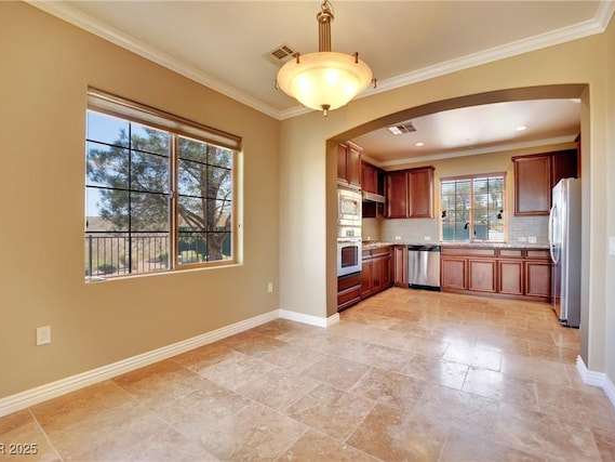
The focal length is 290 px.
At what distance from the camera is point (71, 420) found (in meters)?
1.87

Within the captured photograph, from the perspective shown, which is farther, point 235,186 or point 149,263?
point 235,186

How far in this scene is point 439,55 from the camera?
8.39ft

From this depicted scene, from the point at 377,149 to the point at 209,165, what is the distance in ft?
11.1

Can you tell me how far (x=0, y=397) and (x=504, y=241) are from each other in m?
6.61

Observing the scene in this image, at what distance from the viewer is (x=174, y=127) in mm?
2853

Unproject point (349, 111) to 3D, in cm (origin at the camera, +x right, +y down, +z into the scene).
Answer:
(50, -139, 334)

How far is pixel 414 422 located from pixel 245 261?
95.3 inches

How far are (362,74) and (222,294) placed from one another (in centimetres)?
259

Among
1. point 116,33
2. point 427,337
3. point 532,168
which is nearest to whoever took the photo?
point 116,33

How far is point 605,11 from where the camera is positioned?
1.93 m

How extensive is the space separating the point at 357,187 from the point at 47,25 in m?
3.61

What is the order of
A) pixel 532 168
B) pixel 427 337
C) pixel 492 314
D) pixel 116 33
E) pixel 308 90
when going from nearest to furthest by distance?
pixel 308 90 → pixel 116 33 → pixel 427 337 → pixel 492 314 → pixel 532 168

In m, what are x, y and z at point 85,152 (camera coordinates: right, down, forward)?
(-1.71, -0.61, 2.33)

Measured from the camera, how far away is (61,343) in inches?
86.0

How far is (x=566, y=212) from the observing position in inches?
133

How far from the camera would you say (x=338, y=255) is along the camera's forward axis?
13.0 ft

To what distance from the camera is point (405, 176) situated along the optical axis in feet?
19.9

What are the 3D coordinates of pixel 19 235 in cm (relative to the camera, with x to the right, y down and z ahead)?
(-190, 3, 202)

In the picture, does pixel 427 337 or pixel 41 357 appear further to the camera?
pixel 427 337

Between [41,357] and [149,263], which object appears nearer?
[41,357]

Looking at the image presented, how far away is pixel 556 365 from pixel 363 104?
3.13m

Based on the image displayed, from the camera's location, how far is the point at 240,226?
3.50 meters
